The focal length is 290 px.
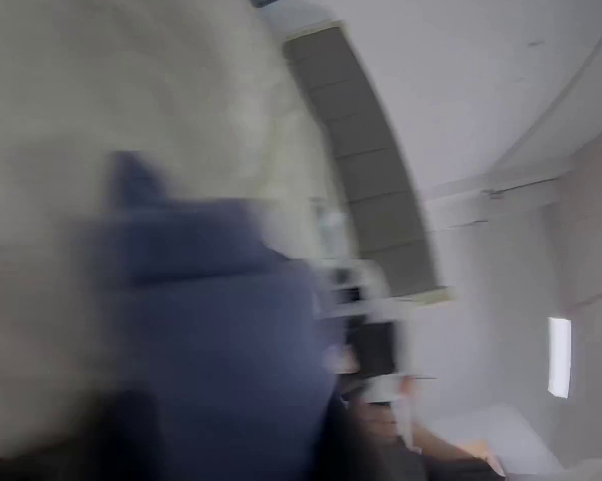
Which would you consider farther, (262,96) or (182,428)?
(262,96)

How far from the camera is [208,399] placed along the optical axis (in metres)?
0.067

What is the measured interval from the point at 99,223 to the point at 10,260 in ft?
0.108

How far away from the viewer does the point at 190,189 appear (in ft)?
0.443

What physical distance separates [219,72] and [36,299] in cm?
20.9

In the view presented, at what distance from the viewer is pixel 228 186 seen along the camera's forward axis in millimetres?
174

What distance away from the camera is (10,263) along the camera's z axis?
0.048 m

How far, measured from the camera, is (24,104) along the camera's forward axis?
53mm

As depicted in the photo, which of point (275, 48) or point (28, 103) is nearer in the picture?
point (28, 103)

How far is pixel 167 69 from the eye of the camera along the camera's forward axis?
131mm

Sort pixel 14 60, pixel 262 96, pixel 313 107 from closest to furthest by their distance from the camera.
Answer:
pixel 14 60
pixel 262 96
pixel 313 107

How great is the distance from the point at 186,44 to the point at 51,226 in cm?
16.1

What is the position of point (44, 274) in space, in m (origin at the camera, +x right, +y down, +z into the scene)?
(-0.069, 0.009, 0.056)

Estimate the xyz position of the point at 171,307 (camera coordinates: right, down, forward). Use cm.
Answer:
(-3.6, 1.9, 7.3)

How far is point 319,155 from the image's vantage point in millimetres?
541

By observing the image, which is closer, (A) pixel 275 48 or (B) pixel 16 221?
(B) pixel 16 221

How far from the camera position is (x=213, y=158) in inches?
6.45

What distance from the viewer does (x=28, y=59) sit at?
0.174 ft

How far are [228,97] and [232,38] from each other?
105mm

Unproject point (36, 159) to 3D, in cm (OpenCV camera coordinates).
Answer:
(-7.8, -2.6, 5.9)

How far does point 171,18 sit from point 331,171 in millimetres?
504

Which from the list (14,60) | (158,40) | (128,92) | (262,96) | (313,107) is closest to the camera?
(14,60)
